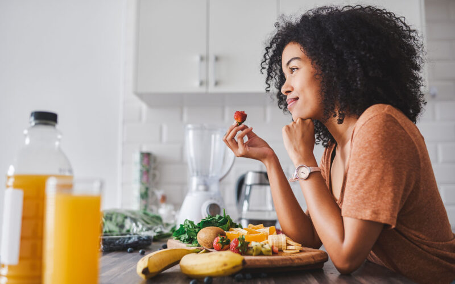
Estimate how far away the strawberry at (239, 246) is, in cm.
83.1
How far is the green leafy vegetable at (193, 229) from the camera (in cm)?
104.2
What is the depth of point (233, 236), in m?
0.924
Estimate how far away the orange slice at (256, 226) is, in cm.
107.0
